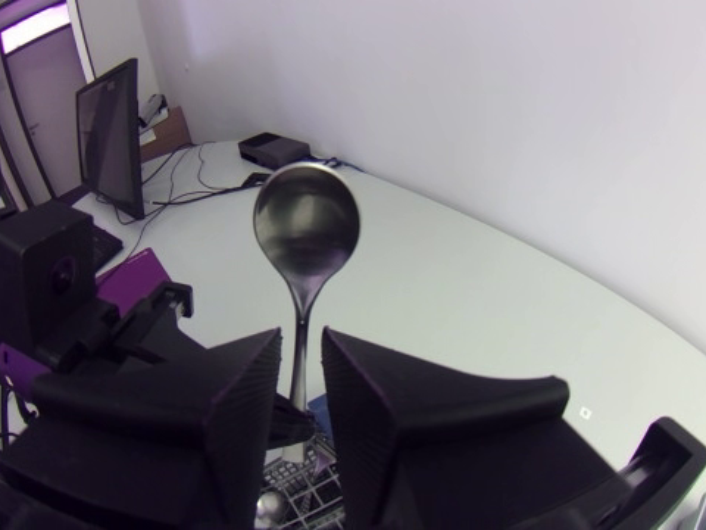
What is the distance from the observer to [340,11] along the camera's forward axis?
1.998 feet

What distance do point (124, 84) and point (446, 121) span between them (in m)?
0.698

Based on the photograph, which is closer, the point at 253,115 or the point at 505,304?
the point at 505,304

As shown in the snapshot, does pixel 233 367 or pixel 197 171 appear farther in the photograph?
pixel 197 171

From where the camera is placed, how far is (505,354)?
42.7 cm

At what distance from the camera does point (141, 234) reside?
717 mm

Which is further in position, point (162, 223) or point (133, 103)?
point (162, 223)

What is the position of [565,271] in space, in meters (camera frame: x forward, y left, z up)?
(0.532, -0.398, -0.017)

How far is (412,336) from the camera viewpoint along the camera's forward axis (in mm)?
466

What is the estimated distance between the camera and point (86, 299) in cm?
11.6

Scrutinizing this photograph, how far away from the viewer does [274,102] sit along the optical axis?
100.4cm

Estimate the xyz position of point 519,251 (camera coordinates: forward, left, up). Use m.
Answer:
(0.584, -0.321, 0.023)

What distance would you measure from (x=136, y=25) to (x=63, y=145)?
2386 mm

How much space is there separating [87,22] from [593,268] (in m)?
2.930

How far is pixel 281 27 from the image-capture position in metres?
0.764

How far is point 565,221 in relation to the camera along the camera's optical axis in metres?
0.528

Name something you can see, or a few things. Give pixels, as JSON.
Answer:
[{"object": "spoon", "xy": [306, 221]}]

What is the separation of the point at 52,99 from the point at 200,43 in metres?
3.277
